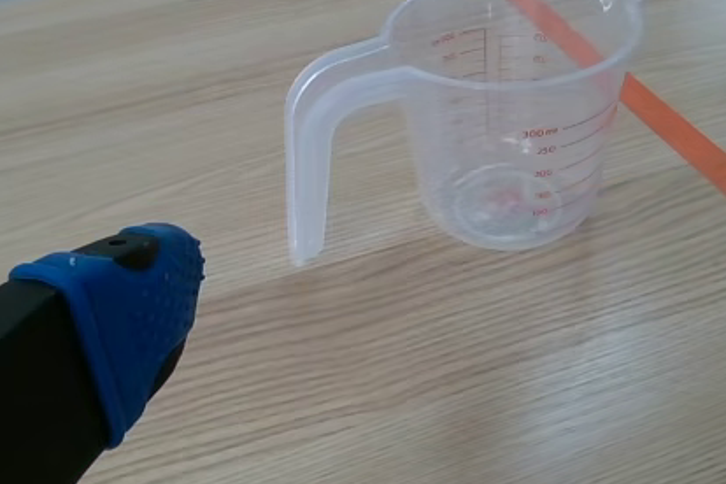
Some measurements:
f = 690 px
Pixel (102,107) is 0 mm above the table.
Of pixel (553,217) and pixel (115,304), pixel (553,217) is lower.
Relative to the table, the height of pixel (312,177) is 46 mm.
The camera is 201 mm above the table.
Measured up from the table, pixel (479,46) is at 63 mm.
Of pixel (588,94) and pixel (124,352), pixel (124,352) is higher.
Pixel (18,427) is 141 mm above the table.
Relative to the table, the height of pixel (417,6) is 86 mm.
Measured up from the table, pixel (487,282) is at 0 mm.
